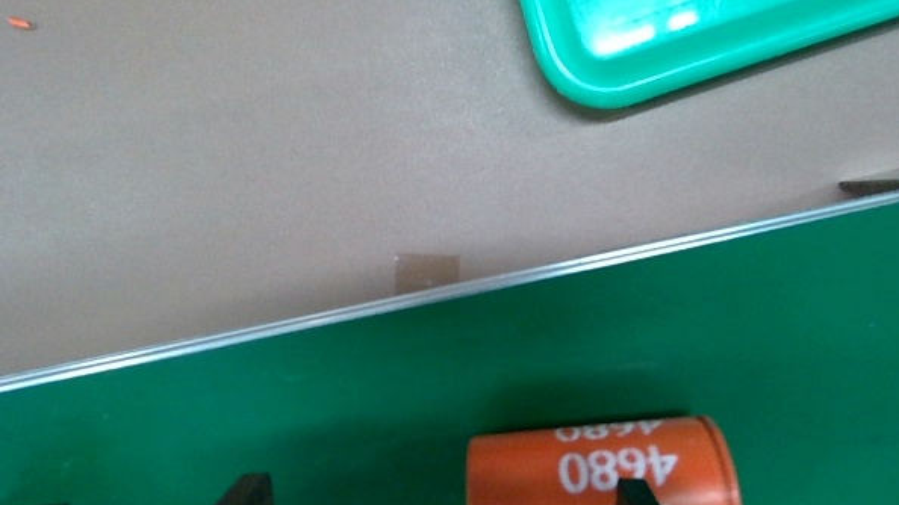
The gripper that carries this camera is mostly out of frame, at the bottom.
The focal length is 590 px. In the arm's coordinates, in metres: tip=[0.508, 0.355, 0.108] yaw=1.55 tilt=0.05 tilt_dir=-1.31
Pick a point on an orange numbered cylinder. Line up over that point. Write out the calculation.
Orange numbered cylinder: at (539, 486)
Where the gripper would land: (462, 432)
Gap right in the picture ~ 0.026 m
Gap up in the picture ~ -0.004 m
Picture right, in the arm's axes = (cos(yaw), sin(yaw)) = (cos(1.55), sin(1.55)) = (0.021, 1.000)
Picture up, in the arm's axes = (-sin(yaw), cos(yaw)) = (-1.000, 0.021)
Move = gap right * picture right + gap up * picture up = 0.026 * (0.021, 1.000) + (-0.004) * (-1.000, 0.021) = (0.005, 0.026) m
Goal = tip + move = (0.508, 0.355) + (0.005, 0.026) = (0.513, 0.381) m
Distance to move = sqrt(0.005**2 + 0.026**2) = 0.026 m
Lined up before the move (within 0.02 m)? 0.026 >= 0.02, so no
